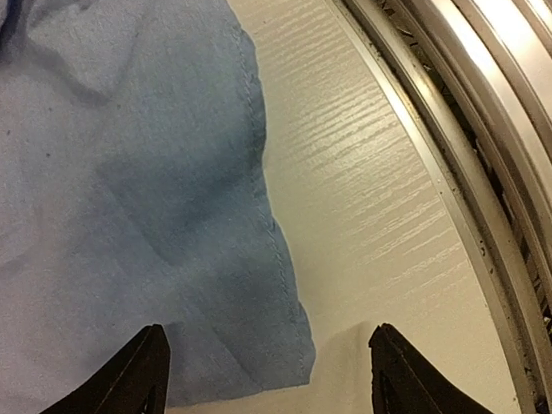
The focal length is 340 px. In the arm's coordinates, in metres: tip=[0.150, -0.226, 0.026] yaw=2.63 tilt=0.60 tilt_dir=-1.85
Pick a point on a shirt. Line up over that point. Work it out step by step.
Shirt: at (108, 187)
Spot straight below the gripper: (277, 325)
Offset right in the picture ≈ -0.068 m
Offset up in the picture ≈ 0.051 m
Picture right, in the arm's axes = (cos(yaw), sin(yaw)) = (cos(2.63), sin(2.63)) = (-0.872, 0.490)
Picture up, in the arm's axes = (-sin(yaw), cos(yaw)) = (-0.490, -0.872)
Move = offset right * picture right + offset up * picture up = -0.068 * (-0.872, 0.490) + 0.051 * (-0.490, -0.872) = (0.034, -0.078) m
New position = tip + move = (0.150, -0.226) + (0.034, -0.078) = (0.184, -0.304) m
Length of the move = sqrt(0.034^2 + (-0.078)^2) = 0.085 m
Lined up to begin with (within 0.02 m)? 0.085 >= 0.02, so no
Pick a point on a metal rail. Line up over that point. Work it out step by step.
Metal rail: at (498, 137)
Spot straight below the gripper: (277, 325)
Offset right in the picture ≈ 0.087 m
Offset up in the picture ≈ 0.067 m
Picture right, in the arm's axes = (cos(yaw), sin(yaw)) = (cos(2.63), sin(2.63)) = (-0.872, 0.490)
Picture up, in the arm's axes = (-sin(yaw), cos(yaw)) = (-0.490, -0.872)
Move = offset right * picture right + offset up * picture up = 0.087 * (-0.872, 0.490) + 0.067 * (-0.490, -0.872) = (-0.109, -0.016) m
New position = tip + move = (0.150, -0.226) + (-0.109, -0.016) = (0.041, -0.242) m
Length of the move = sqrt((-0.109)^2 + (-0.016)^2) = 0.110 m
Lined up to begin with (within 0.02 m)? 0.110 >= 0.02, so no
